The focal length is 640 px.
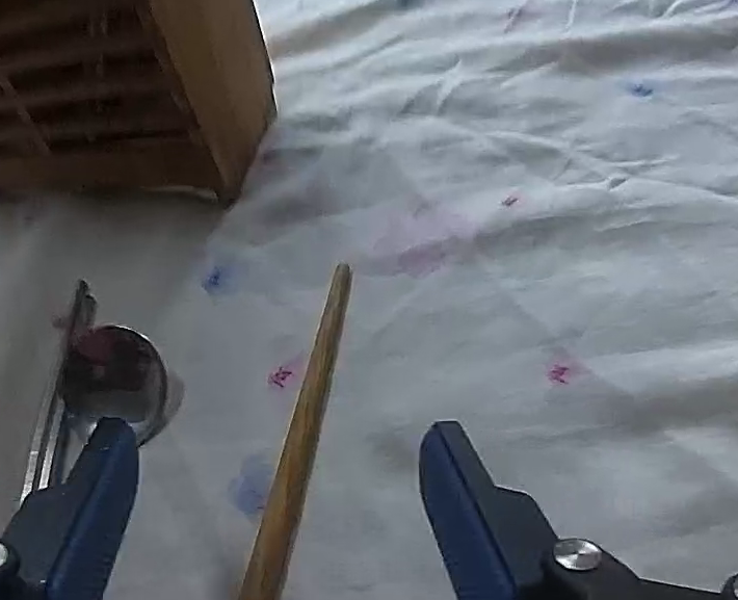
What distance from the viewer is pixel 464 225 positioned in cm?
19.6

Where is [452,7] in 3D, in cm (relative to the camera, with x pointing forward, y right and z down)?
(27.9, 4.3, -13.6)

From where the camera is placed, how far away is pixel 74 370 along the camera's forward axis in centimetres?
16.5

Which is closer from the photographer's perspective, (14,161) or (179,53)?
(179,53)

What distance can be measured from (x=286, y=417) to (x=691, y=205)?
0.460ft

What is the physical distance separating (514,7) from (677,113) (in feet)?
0.332

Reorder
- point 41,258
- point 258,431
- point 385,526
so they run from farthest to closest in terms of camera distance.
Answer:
1. point 41,258
2. point 258,431
3. point 385,526

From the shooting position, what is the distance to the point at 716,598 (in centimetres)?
7.7

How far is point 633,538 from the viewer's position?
130 millimetres

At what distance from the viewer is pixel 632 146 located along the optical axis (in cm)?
20.4

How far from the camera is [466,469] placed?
0.105m

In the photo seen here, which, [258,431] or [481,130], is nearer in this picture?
[258,431]

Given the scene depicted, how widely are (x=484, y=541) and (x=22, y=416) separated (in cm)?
15.2

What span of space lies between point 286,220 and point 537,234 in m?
0.082

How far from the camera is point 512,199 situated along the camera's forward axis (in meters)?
0.199

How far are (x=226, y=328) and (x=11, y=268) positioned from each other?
0.328 feet

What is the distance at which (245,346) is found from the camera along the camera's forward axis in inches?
7.14

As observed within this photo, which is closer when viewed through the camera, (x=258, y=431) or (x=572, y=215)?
(x=258, y=431)

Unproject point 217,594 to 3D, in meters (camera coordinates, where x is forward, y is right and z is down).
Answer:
(0.137, -0.034, 0.070)

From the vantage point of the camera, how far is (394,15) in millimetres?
284

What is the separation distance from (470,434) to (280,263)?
0.270 ft

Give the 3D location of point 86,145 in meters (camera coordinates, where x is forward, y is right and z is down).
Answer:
(0.213, -0.102, -0.057)

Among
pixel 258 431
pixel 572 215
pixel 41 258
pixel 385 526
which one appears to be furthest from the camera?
pixel 41 258
